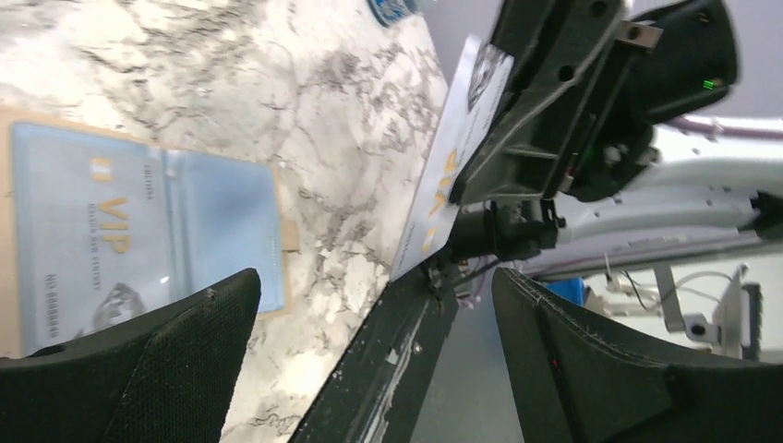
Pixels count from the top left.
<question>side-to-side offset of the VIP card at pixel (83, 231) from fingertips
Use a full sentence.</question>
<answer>I need to move sideways to line up with the VIP card at pixel (83, 231), and the move is 13.0 cm left.</answer>
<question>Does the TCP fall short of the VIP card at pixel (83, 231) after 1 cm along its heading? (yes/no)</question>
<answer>Yes</answer>
